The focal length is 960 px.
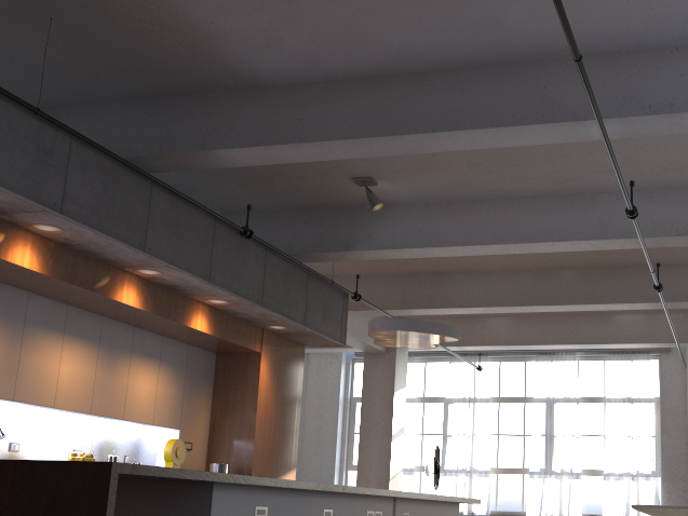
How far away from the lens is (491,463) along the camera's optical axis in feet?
57.8

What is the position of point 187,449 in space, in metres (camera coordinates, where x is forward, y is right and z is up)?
(10.18, -1.62, -2.00)

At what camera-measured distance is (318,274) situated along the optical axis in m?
10.7

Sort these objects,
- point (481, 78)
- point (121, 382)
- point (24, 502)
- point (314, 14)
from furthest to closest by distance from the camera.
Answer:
point (121, 382), point (481, 78), point (314, 14), point (24, 502)

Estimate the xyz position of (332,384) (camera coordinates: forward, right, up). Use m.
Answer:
(18.91, -0.22, -2.50)

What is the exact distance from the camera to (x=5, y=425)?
819cm

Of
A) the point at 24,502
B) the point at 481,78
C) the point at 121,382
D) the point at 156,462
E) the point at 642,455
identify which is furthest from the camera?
the point at 642,455

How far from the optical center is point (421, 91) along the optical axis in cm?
706

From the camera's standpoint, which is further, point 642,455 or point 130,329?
point 642,455

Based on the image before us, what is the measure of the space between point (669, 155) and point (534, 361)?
996 centimetres

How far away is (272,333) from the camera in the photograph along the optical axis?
10877mm

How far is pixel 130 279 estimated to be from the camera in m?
8.51

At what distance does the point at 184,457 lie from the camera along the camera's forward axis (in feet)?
31.9

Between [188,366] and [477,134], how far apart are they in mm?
4742

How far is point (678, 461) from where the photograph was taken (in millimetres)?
16222

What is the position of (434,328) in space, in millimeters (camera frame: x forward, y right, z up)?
(10168, 969, -756)

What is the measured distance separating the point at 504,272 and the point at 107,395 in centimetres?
562

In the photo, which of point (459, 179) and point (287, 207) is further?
point (287, 207)

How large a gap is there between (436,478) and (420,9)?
10.9 metres

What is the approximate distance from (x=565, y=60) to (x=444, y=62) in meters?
0.87

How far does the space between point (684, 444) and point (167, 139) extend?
11979 millimetres

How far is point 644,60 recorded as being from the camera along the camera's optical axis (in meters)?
6.45
